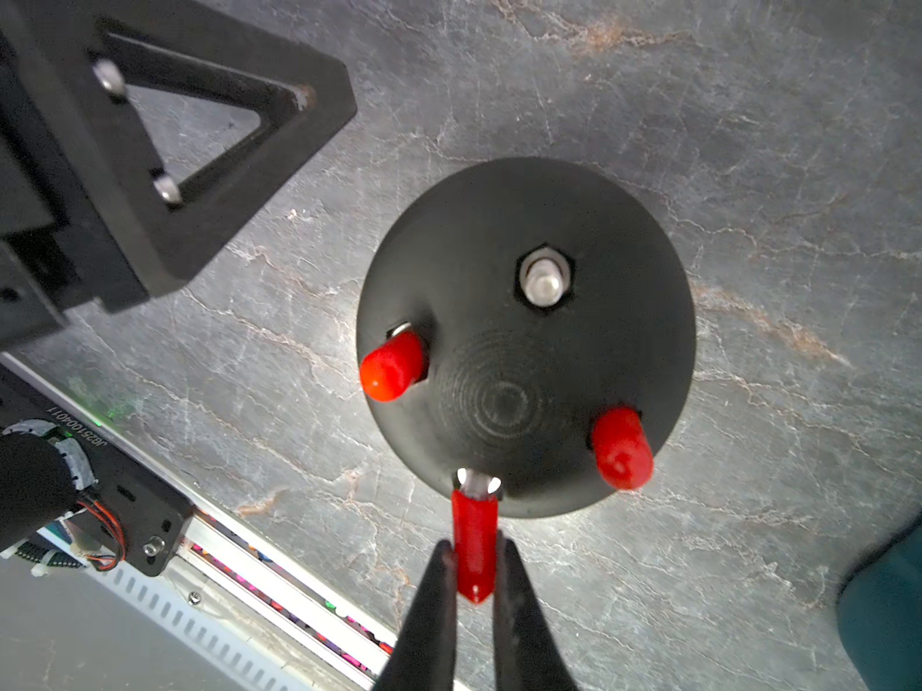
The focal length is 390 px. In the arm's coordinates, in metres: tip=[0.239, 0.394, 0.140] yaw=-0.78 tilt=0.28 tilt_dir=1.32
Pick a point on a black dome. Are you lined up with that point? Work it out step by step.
Black dome: at (526, 340)
Where the gripper would land: (472, 566)
Offset right in the image ≈ 0.010 m
Offset up in the image ≈ 0.049 m
Image right, in the arm's axes = (cos(yaw), sin(yaw)) = (cos(-0.78), sin(-0.78)) = (0.711, -0.703)
Image up, in the arm's axes = (-sin(yaw), cos(yaw)) = (0.703, 0.711)
Move = offset right × image right + offset up × image up = 0.010 × (0.711, -0.703) + 0.049 × (0.703, 0.711) = (0.042, 0.028) m
New position = tip + move = (0.239, 0.394) + (0.042, 0.028) = (0.281, 0.422) m
Distance to move = √(0.042² + 0.028²) = 0.050 m
Lined up (within 0.02 m)? 0.050 ≥ 0.02, so no
